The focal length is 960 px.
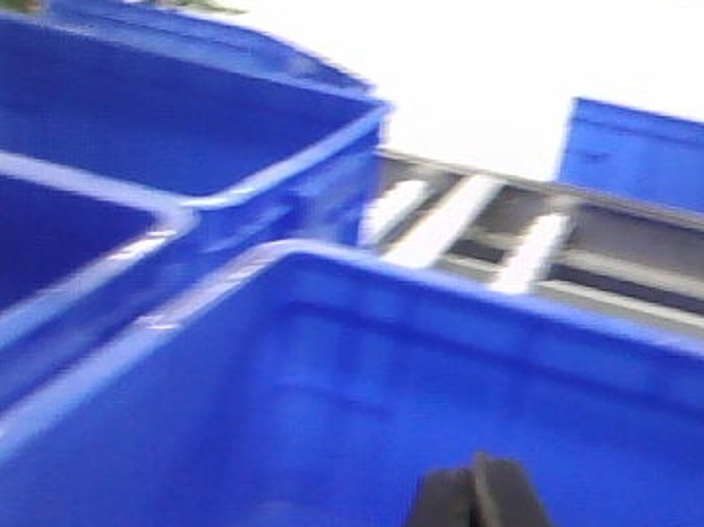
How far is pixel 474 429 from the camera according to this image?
1.570 feet

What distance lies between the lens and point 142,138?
0.86 metres

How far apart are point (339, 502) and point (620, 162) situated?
0.80 metres

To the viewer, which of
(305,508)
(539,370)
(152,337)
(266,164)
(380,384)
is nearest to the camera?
(152,337)

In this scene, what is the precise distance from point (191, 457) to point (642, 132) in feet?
2.92

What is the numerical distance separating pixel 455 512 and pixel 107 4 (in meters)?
1.34

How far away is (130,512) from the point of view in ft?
1.32

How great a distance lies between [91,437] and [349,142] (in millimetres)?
345

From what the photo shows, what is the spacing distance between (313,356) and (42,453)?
18.5 cm

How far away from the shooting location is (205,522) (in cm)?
47.5

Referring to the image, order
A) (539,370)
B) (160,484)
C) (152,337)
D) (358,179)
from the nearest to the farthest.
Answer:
(152,337) < (160,484) < (539,370) < (358,179)

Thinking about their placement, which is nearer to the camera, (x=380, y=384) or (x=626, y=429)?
(x=626, y=429)

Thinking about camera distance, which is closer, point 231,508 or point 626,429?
point 626,429

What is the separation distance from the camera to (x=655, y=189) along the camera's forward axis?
118.8cm

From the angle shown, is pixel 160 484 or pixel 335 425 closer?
pixel 160 484

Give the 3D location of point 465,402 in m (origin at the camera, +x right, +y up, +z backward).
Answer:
(0.056, -0.069, -0.476)

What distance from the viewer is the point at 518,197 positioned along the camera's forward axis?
1088 millimetres

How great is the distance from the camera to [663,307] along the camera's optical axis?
40.69 inches

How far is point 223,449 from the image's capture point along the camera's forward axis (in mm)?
473

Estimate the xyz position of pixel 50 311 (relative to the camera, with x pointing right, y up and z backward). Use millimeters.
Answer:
(-115, -19, -391)

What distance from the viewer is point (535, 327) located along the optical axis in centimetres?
44.8

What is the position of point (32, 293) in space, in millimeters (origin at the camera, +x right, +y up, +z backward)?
(-172, -17, -552)

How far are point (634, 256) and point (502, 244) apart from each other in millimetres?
150
